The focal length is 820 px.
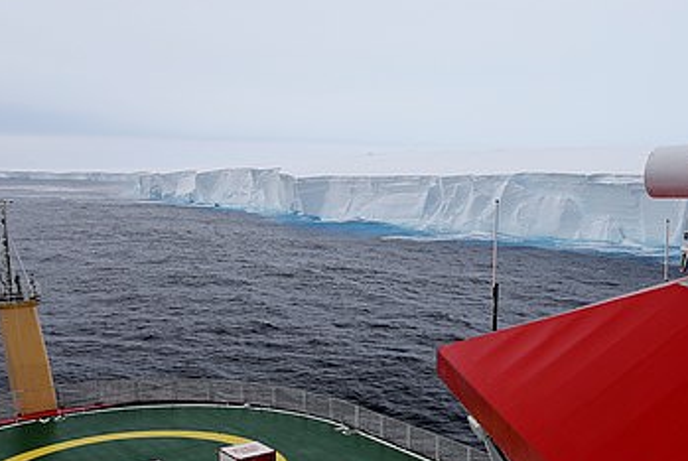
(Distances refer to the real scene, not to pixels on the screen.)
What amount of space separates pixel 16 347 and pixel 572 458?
26348 mm

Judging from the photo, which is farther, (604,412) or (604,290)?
(604,290)

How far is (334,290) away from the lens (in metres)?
77.2

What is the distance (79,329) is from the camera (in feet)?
198

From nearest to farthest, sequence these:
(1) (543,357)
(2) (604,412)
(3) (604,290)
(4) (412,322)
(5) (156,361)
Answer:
1. (2) (604,412)
2. (1) (543,357)
3. (5) (156,361)
4. (4) (412,322)
5. (3) (604,290)

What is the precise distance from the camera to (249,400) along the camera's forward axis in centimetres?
2859

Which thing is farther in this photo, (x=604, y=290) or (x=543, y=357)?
(x=604, y=290)

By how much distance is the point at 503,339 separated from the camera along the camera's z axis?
8681 mm

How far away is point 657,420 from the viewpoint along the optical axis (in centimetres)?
533

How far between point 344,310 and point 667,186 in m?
59.6

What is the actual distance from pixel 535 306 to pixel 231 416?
44.9 meters

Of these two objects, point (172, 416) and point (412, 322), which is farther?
point (412, 322)

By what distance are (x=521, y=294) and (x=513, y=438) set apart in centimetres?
6907

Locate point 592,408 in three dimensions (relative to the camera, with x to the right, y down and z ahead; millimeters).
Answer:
(1867, 1338, 5970)

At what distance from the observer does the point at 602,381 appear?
20.7ft

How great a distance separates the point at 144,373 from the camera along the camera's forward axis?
160 feet

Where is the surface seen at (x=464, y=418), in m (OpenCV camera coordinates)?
(6.09, 9.53, 40.57)

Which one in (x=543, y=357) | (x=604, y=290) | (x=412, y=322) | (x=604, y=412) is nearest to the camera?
(x=604, y=412)

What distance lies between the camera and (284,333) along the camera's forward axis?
58713mm

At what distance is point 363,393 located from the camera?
145 ft

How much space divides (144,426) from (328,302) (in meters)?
44.9

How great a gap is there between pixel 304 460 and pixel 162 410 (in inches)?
266

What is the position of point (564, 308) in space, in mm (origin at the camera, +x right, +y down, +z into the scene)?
(17684, 6223, 64389)
